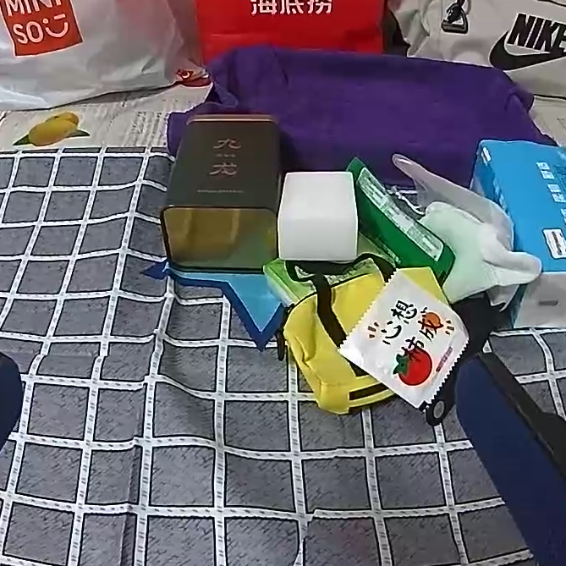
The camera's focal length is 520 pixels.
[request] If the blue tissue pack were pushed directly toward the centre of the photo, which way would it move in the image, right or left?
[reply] left
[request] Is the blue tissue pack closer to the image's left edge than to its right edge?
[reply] no
